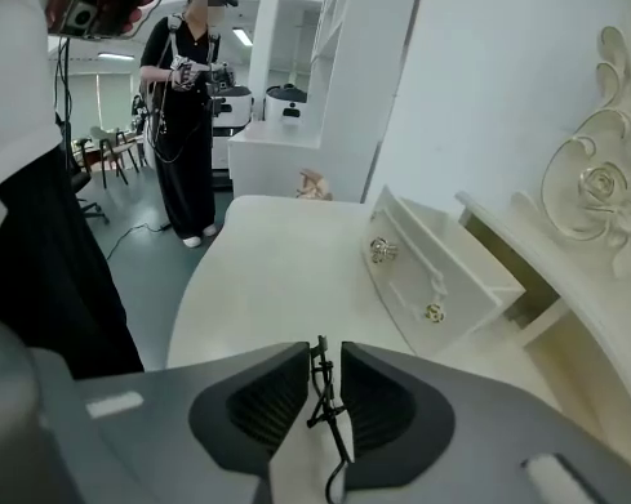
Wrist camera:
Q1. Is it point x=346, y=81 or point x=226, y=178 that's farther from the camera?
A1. point x=226, y=178

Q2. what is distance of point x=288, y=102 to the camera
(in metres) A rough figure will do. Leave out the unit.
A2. 1.7

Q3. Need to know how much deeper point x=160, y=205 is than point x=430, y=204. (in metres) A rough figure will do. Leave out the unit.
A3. 1.2

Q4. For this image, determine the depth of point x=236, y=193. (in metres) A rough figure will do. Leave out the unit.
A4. 0.9

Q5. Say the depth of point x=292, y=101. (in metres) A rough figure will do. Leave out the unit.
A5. 1.7

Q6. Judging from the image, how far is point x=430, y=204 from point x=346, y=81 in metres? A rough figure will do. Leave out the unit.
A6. 0.6

